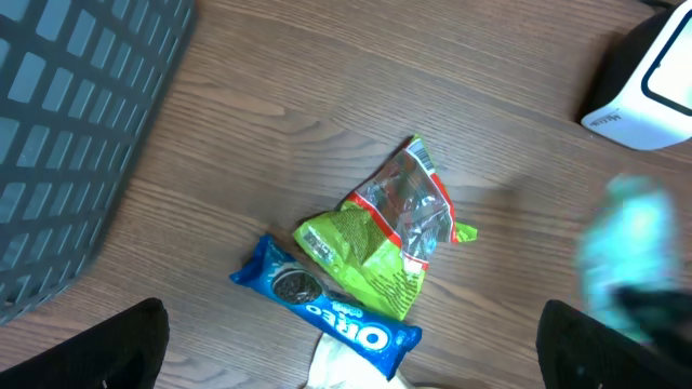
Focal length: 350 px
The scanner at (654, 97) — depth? About 33.2 cm.
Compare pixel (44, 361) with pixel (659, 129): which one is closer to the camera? That would be pixel (44, 361).
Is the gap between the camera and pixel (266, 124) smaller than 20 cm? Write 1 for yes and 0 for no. 0
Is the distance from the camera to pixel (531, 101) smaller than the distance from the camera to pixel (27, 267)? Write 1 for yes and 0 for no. 0
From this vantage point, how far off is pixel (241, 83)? Roughly 37.3 cm from the viewpoint.
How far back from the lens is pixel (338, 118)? 37.9 cm from the camera.
